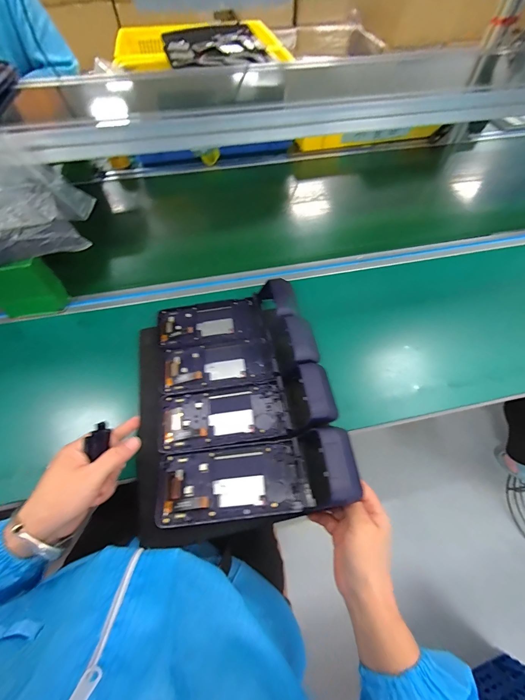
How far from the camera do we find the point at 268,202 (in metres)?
0.880

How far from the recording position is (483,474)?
1.115m

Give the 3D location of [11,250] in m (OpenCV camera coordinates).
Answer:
(-0.358, -0.141, 0.434)

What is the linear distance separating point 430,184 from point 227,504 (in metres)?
1.083

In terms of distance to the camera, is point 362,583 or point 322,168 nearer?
point 362,583

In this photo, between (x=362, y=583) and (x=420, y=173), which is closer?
(x=362, y=583)

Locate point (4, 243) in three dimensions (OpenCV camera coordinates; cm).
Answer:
(-35.8, -14.8, 42.2)

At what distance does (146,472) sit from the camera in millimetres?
366

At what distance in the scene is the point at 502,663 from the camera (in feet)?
2.615

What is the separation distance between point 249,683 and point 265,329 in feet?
1.199

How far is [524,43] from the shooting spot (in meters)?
0.663

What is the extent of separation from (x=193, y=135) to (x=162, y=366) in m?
0.379

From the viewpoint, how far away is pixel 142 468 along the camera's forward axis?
37.2 cm

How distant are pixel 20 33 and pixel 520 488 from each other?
2.235m

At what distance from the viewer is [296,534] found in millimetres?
1071

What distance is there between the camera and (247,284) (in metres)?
0.568

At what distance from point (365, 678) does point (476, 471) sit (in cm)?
111.4

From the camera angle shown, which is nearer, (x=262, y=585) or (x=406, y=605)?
(x=262, y=585)

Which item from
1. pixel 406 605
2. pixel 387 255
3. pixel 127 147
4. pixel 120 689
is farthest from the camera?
pixel 406 605

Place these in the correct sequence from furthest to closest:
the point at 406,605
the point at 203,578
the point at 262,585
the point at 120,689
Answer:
the point at 406,605
the point at 262,585
the point at 203,578
the point at 120,689

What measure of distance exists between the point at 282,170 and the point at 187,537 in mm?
896

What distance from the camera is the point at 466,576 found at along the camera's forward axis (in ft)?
3.532

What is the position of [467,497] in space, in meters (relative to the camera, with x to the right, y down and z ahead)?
(0.764, 0.552, 1.136)
